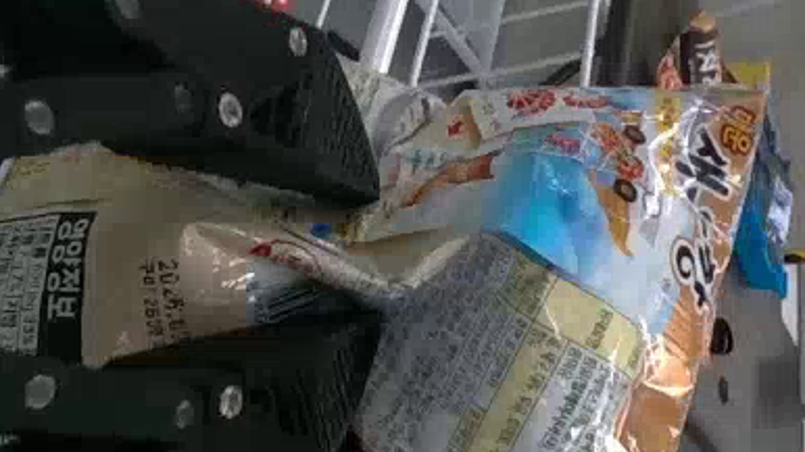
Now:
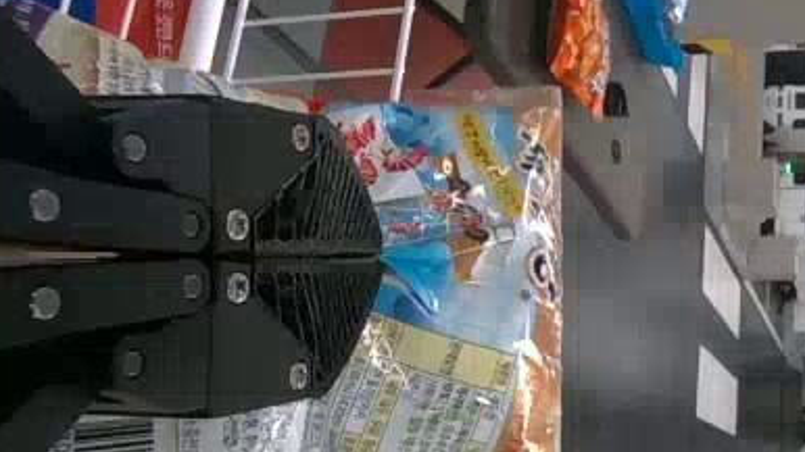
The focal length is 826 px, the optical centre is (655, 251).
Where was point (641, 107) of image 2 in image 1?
[746, 335]
